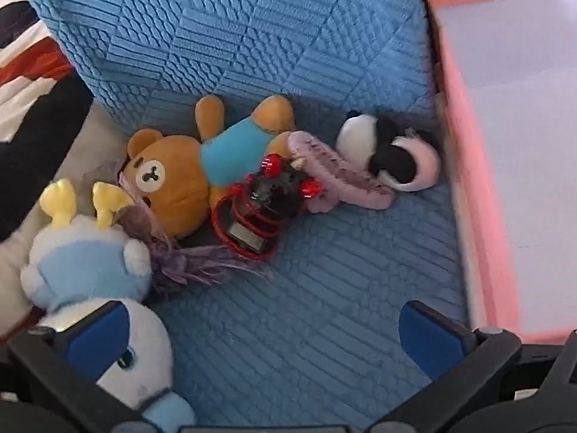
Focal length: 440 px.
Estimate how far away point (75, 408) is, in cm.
6.2
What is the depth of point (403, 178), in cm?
35.8
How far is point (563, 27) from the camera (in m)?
0.350
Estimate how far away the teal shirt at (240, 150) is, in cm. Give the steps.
Physical size ≈ 7.4 cm
Endpoints: (205, 173), (269, 133)
Apparent size = √((269 − 205)² + (173 − 133)²) = 75 px
Depth = focal length × physical size ÷ apparent size = 440 × 7.4 ÷ 75 = 43.4 cm
